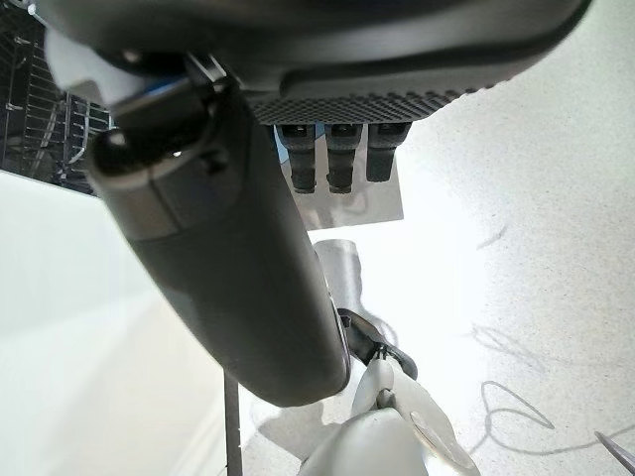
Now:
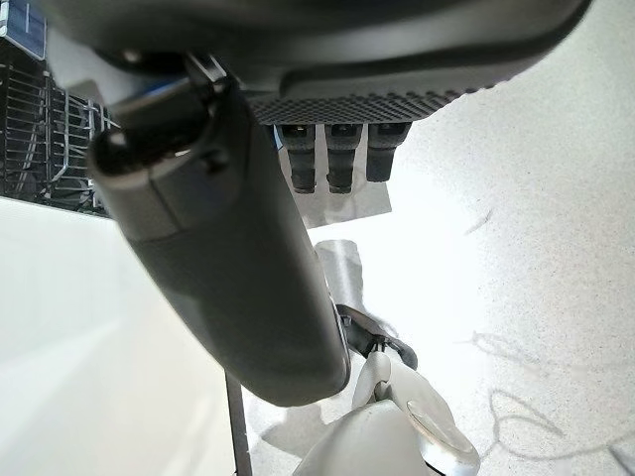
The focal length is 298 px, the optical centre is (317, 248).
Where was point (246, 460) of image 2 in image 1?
[237, 455]
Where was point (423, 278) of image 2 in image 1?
[429, 289]
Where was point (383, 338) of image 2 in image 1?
[385, 347]
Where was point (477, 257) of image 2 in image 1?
[487, 273]
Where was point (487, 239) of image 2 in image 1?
[499, 255]
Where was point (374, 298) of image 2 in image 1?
[378, 305]
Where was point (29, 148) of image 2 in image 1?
[47, 127]
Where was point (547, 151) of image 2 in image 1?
[568, 171]
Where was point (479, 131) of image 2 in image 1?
[500, 145]
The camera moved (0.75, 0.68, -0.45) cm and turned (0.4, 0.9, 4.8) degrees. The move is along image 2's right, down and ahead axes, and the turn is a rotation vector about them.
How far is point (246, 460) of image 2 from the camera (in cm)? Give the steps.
Match in image 1: (237, 455)
Lens distortion: small
Without the rotation = (237, 455) rotated by (-0.4, -0.9, -4.8) degrees = (249, 465)
Disparity in y = 465 - 460 = 5 px, too small to triangulate
Depth ≈ 63.0 cm
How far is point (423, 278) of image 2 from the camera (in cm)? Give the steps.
Match in image 1: (429, 289)
Lens distortion: small
Without the rotation = (429, 289) rotated by (-0.4, -0.9, -4.8) degrees = (427, 282)
Disparity in x = 427 - 423 = 4 px, too small to triangulate
Depth ≈ 62.9 cm
